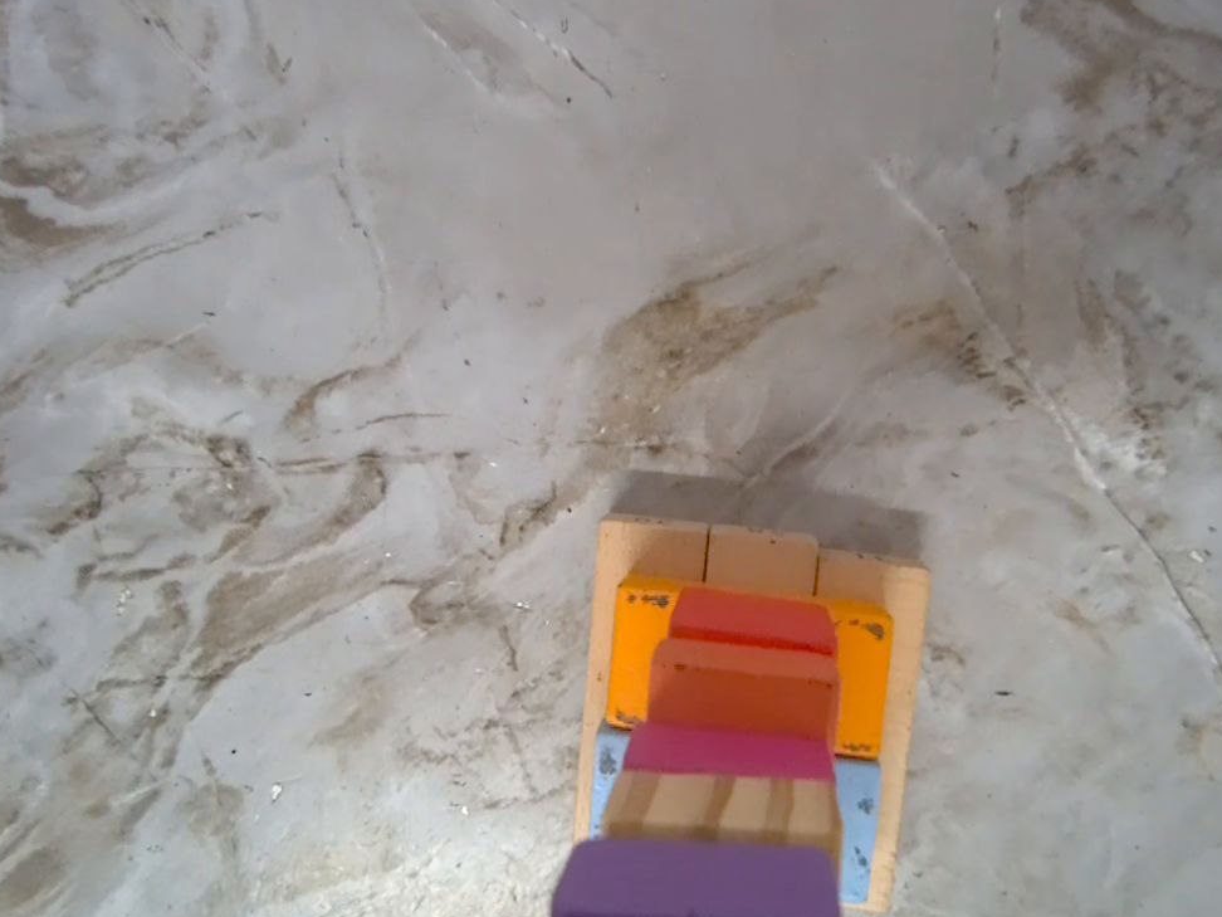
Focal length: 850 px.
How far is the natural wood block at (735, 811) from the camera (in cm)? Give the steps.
Actual size ≈ 2.9 cm
Endpoints: (612, 794), (840, 826)
Apparent size = √((840 − 612)² + (826 − 794)²) = 230 px
Distance = focal length × actual size ÷ apparent size = 850 × 2.9 ÷ 230 = 10.7 cm
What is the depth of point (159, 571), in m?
0.21
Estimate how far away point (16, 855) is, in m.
0.22
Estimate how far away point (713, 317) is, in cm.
19.9
